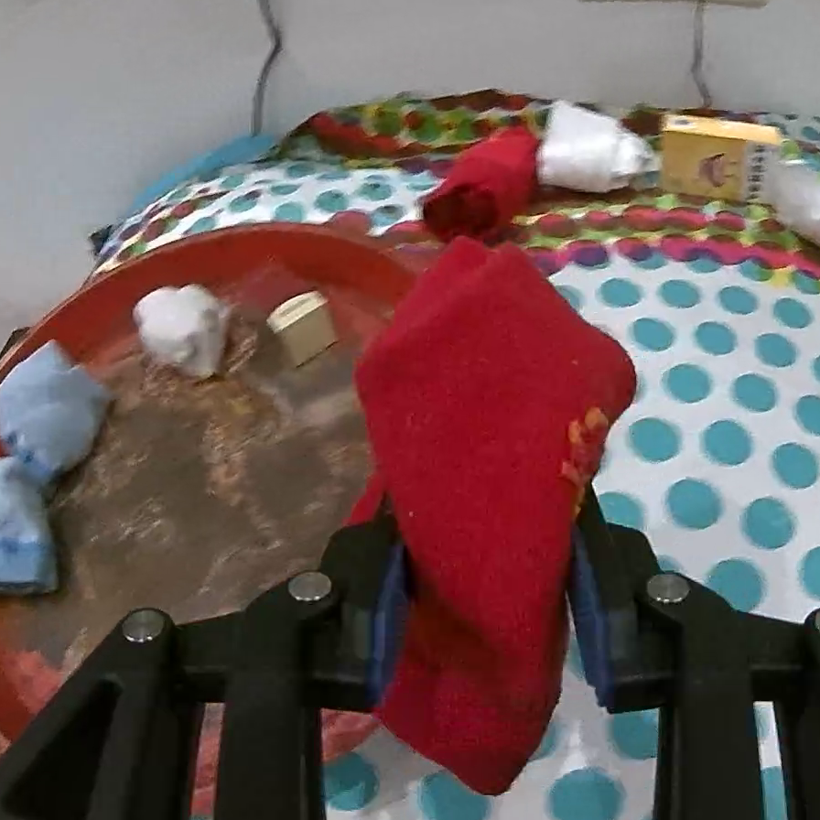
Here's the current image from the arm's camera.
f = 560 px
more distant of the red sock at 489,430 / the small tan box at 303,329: small tan box
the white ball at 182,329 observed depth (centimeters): 26.4
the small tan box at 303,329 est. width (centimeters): 3.1
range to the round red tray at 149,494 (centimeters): 23.2
